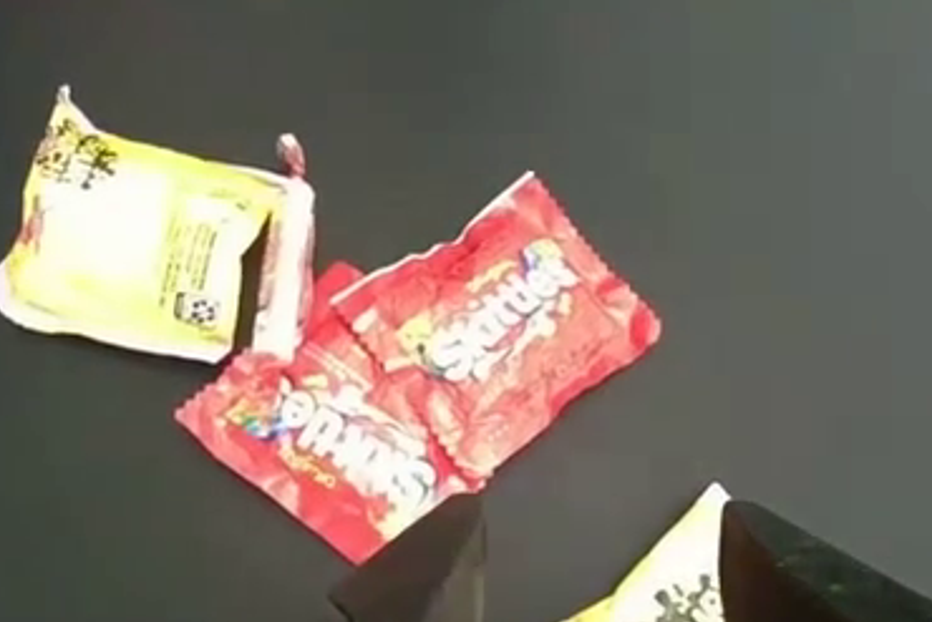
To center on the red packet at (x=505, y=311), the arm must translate left.
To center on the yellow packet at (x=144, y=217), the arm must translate left.
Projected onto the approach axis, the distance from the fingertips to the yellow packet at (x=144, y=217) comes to 15.0 cm.
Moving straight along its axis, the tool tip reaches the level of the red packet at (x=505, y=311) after 15.3 cm.
